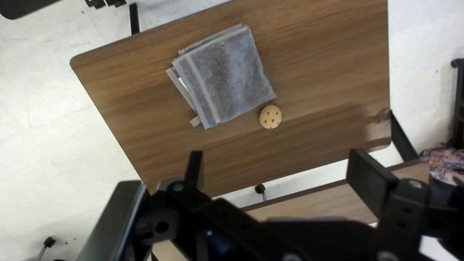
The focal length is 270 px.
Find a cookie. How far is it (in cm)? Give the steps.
Position in the image: (270, 116)
Edge pixels: (269, 104), (271, 128)
Span in pixels = sqrt((271 - 269)**2 + (128 - 104)**2) = 24 px
Physical span ~ 5.4 cm
Depth = focal length * physical span / span in pixels = 270 * 5.4 / 24 = 60.8 cm
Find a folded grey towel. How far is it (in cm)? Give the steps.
Position in the image: (228, 76)
Edge pixels: (206, 38), (240, 115)
Span in pixels = sqrt((240 - 206)**2 + (115 - 38)**2) = 84 px
Physical span ~ 17.5 cm
Depth = focal length * physical span / span in pixels = 270 * 17.5 / 84 = 56.2 cm
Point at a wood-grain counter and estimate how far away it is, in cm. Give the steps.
Position in the image: (319, 72)
Edge pixels: (111, 130), (388, 51)
Span in pixels = sqrt((388 - 111)**2 + (130 - 51)**2) = 288 px
Physical span ~ 62.4 cm
Depth = focal length * physical span / span in pixels = 270 * 62.4 / 288 = 58.5 cm
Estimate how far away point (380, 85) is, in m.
0.588
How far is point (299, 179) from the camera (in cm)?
165.3
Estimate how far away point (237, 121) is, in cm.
61.3
